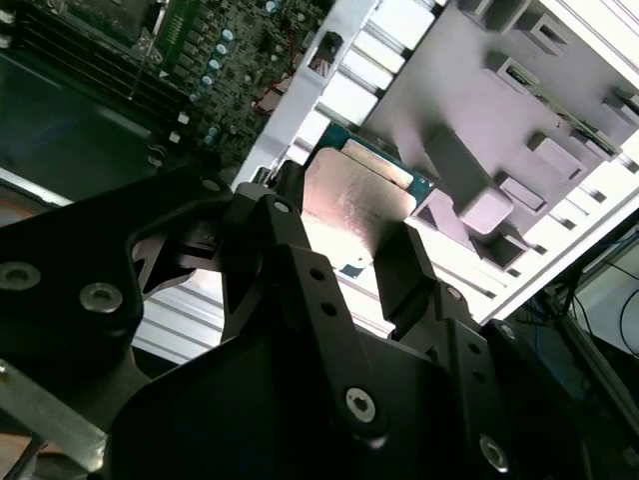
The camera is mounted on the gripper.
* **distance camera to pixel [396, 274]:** 14.6 cm
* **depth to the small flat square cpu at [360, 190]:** 14.7 cm
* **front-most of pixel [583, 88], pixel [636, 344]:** pixel [583, 88]
